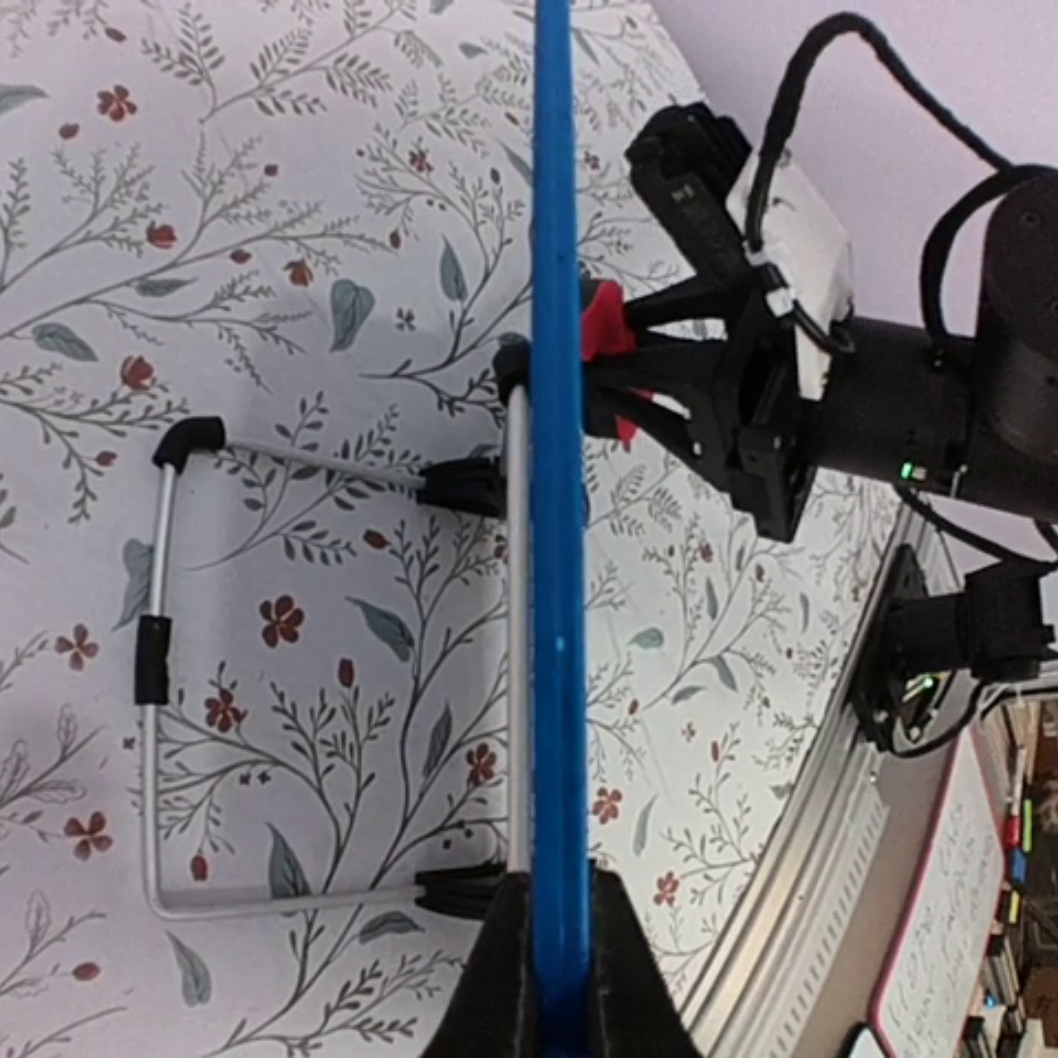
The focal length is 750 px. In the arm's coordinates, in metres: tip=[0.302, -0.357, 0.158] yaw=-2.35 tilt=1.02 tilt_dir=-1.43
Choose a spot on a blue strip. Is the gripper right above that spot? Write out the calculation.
Blue strip: at (556, 362)
Spot straight below the gripper: (200, 798)
Error right in the image ≈ -0.022 m, ignoring height (the point only appears right of the landing spot because of the viewpoint)
Error up in the image ≈ 0.064 m
Image right, in the arm's axes = (cos(yaw), sin(yaw)) = (cos(-2.35), sin(-2.35)) = (-0.703, -0.711)
Image up, in the arm's axes = (-sin(yaw), cos(yaw)) = (0.711, -0.703)
Move = error right × image right + error up × image up = -0.022 × (-0.703, -0.711) + 0.064 × (0.711, -0.703) = (0.061, -0.029) m
Goal = tip + move = (0.302, -0.357) + (0.061, -0.029) = (0.363, -0.386) m
Length of the move = √(0.061² + (-0.029)²) = 0.068 m
Lined up (within 0.02 m)? 0.068 ≥ 0.02, so no
